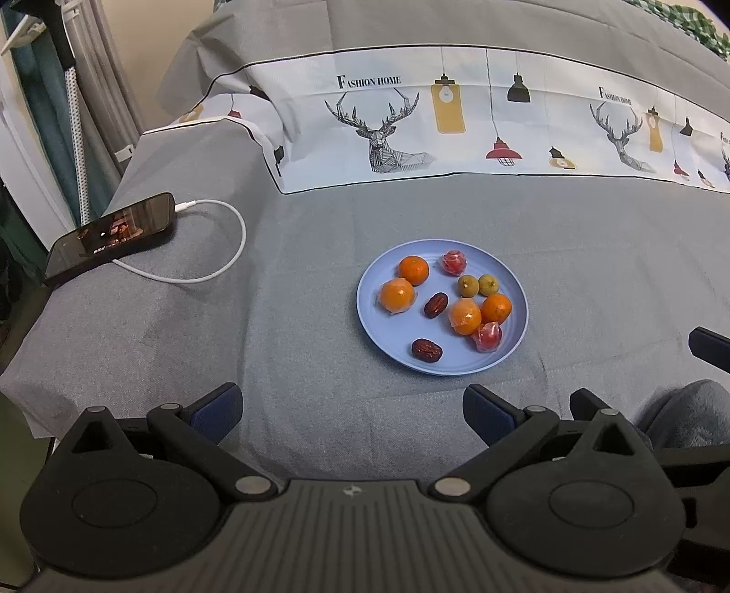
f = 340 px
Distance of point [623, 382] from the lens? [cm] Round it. Close to 29cm.
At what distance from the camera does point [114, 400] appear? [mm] Depth: 192mm.
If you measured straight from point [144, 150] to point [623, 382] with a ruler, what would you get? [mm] roughly 727mm
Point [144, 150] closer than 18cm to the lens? Nope
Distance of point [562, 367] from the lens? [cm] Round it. Close to 32cm.
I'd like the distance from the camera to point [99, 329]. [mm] Point [99, 329] sits about 219mm away.
